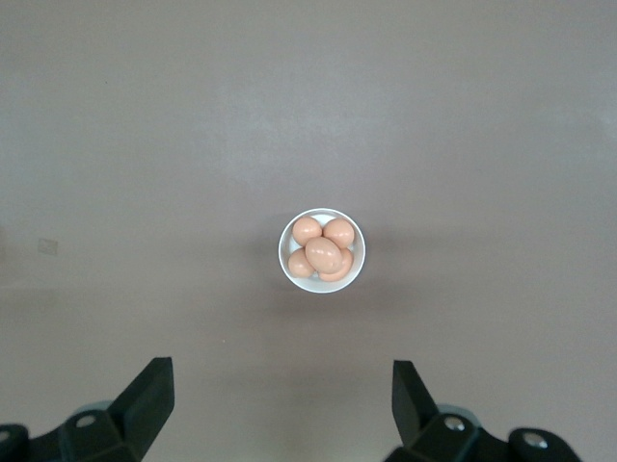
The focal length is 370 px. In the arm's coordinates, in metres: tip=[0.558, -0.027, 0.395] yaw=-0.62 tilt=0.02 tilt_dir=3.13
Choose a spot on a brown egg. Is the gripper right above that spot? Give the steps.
Brown egg: pixel (324, 255)
Going straight down, the gripper lands at: (304, 244)
Error right in the picture ≈ 0.027 m
Error up in the picture ≈ -0.010 m
Picture right, in the arm's axes = (cos(yaw), sin(yaw)) = (cos(-0.62), sin(-0.62)) = (0.814, -0.581)
Picture up, in the arm's axes = (-sin(yaw), cos(yaw)) = (0.581, 0.814)
Move = error right × picture right + error up × picture up = 0.027 × (0.814, -0.581) + (-0.010) × (0.581, 0.814) = (0.016, -0.024) m
New position = tip + move = (0.558, -0.027) + (0.016, -0.024) = (0.574, -0.051) m
Distance to move = √(0.016² + (-0.024)²) = 0.029 m
Lined up (within 0.02 m)? 0.029 ≥ 0.02, so no
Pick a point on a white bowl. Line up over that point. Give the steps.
White bowl: pixel (313, 284)
Going straight down, the gripper lands at: (304, 244)
Error right in the picture ≈ 0.013 m
Error up in the picture ≈ -0.058 m
Picture right, in the arm's axes = (cos(yaw), sin(yaw)) = (cos(-0.62), sin(-0.62)) = (0.814, -0.581)
Picture up, in the arm's axes = (-sin(yaw), cos(yaw)) = (0.581, 0.814)
Move = error right × picture right + error up × picture up = 0.013 × (0.814, -0.581) + (-0.058) × (0.581, 0.814) = (-0.023, -0.055) m
New position = tip + move = (0.558, -0.027) + (-0.023, -0.055) = (0.535, -0.082) m
Distance to move = √((-0.023)² + (-0.055)²) = 0.060 m
Lined up already (within 0.02 m)? 0.060 ≥ 0.02, so no
